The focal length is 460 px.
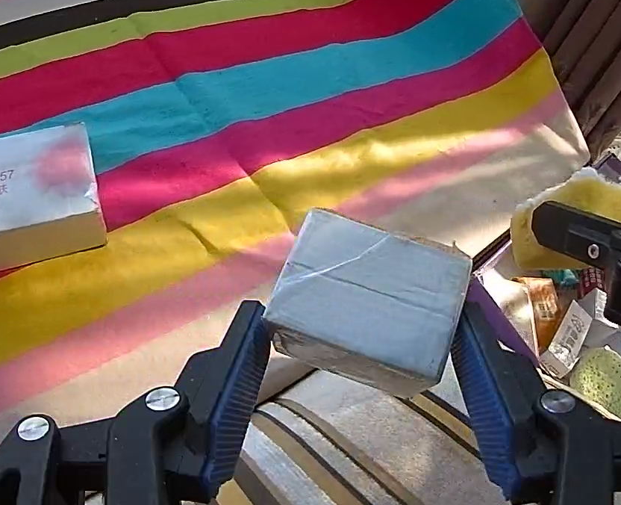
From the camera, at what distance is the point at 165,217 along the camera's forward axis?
25.3cm

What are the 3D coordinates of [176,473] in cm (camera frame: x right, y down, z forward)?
(-2.3, 3.7, 6.9)

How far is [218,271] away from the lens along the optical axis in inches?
9.63

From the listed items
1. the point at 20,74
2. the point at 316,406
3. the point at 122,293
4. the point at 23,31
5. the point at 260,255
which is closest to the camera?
the point at 316,406

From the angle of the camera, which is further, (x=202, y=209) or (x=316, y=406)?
(x=202, y=209)

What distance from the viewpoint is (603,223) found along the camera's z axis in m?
0.135

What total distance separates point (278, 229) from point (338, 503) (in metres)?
0.164

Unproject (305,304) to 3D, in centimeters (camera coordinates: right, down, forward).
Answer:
(-0.1, 1.2, 10.7)

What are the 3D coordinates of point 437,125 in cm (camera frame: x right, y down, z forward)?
(10.6, -10.6, 36.7)

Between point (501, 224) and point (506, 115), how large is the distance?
15.2 cm

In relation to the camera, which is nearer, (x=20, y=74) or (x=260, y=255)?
(x=260, y=255)

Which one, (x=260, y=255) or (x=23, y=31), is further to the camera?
(x=23, y=31)

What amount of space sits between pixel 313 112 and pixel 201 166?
103 millimetres

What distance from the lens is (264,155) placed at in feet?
0.974

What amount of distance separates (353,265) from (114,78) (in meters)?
0.280

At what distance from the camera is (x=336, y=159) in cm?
31.3

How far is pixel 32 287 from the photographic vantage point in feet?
0.687

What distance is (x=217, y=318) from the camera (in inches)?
9.08

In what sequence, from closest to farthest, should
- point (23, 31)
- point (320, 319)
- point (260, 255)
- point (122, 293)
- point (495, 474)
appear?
point (495, 474) < point (320, 319) < point (122, 293) < point (260, 255) < point (23, 31)

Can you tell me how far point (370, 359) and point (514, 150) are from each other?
34.2cm

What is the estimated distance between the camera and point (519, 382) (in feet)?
0.267

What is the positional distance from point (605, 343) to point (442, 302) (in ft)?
1.397

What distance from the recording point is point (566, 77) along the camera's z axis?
35.80 inches
